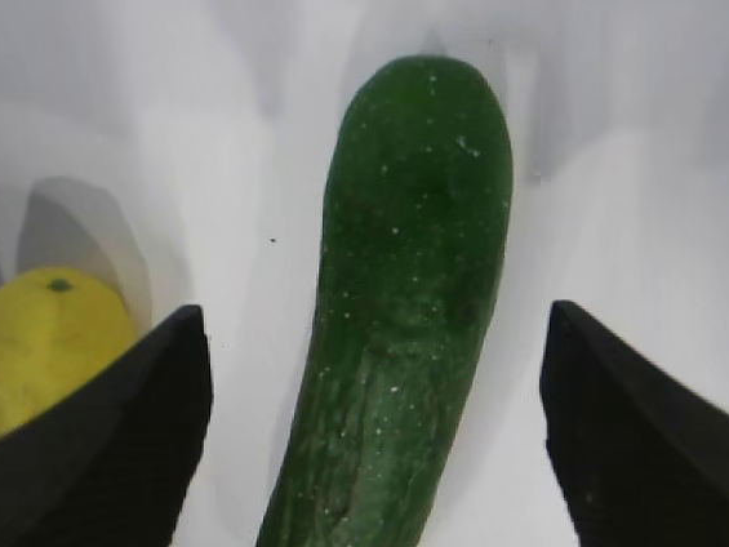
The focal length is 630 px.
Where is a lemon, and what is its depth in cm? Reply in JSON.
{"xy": [34, 347], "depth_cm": 16.7}
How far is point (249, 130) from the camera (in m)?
0.18
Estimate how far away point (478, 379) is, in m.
0.18
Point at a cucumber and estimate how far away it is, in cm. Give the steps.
Position in the image: (408, 315)
Opposite edges: (316, 295), (487, 328)
Size in the image = √((487 - 316)² + (328 - 295)²) = 174 px
True size ≈ 4.0 cm
Depth = focal length · true size / size in the image = 630 · 4.0 / 174 = 14.5 cm
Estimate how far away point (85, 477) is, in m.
0.07
